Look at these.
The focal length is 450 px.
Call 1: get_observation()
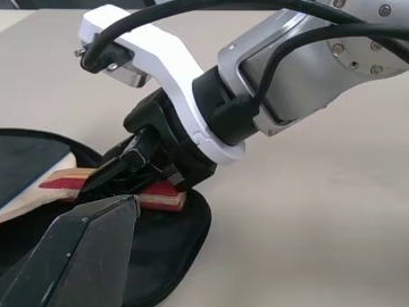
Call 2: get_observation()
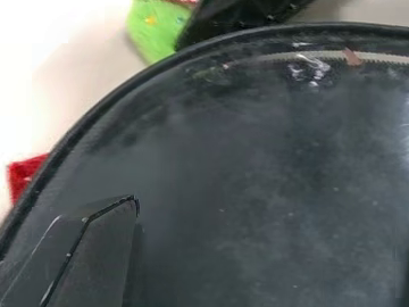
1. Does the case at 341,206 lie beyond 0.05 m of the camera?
Yes.
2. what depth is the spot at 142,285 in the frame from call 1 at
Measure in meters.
0.257 m.
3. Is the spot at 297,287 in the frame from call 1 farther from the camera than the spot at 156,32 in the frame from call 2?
Yes.
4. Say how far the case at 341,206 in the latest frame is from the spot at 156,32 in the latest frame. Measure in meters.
0.104 m.
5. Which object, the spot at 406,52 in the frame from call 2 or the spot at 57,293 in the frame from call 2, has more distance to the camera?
The spot at 406,52 in the frame from call 2.
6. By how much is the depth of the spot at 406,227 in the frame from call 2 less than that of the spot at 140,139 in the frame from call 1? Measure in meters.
0.160 m.
